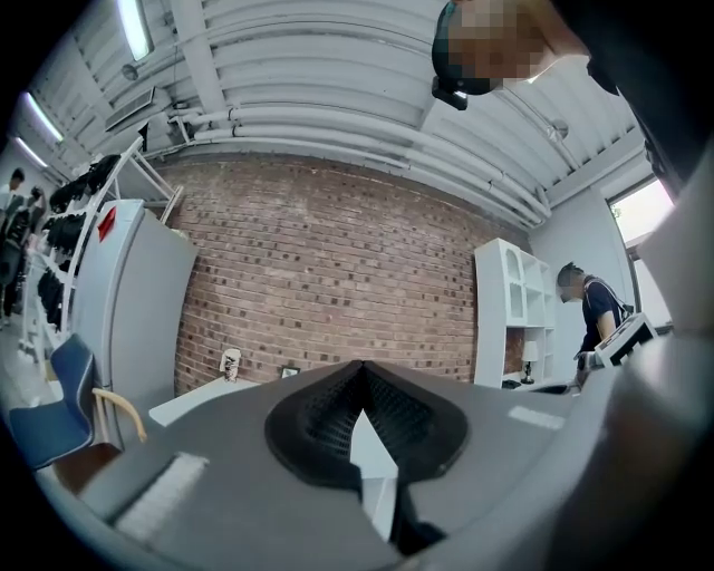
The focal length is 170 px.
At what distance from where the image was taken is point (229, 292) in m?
0.90

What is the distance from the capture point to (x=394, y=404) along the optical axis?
0.245ft

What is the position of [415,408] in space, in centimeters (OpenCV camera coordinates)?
(2.4, 5.6, 6.1)

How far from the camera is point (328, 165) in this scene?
125.9 centimetres

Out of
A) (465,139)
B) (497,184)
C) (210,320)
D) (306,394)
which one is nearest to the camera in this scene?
(306,394)

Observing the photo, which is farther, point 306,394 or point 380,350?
point 380,350

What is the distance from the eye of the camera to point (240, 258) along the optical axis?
0.96m

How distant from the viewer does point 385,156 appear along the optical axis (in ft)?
3.85

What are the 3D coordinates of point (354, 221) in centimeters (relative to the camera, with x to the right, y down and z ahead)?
(-3.6, -42.5, 117.0)

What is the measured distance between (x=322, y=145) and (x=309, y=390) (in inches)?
60.24

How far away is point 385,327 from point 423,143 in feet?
4.34

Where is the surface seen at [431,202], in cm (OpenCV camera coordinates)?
(64.4, -70.2, 136.8)

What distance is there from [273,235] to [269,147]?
36.92 inches

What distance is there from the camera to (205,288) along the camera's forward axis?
0.87 meters

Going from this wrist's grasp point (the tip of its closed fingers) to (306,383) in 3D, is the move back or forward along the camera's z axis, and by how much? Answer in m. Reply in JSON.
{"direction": "back", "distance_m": 0.031}

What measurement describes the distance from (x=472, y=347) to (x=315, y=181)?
1.80 m

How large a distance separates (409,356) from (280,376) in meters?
0.81

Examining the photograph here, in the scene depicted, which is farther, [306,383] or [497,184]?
[497,184]

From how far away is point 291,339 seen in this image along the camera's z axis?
3.018 feet

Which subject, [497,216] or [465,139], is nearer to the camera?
[465,139]

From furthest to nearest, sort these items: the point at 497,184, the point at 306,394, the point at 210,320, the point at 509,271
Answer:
the point at 497,184
the point at 509,271
the point at 210,320
the point at 306,394

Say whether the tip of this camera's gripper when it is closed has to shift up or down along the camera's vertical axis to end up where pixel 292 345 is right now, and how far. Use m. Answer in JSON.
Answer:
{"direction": "down", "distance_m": 0.325}

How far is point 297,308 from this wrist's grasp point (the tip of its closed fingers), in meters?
0.94

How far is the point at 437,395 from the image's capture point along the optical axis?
0.06m

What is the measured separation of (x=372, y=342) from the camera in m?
1.00

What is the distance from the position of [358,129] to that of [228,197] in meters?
1.14

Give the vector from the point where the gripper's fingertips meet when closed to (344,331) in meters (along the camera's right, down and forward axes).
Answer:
(-0.098, 0.255, 0.877)
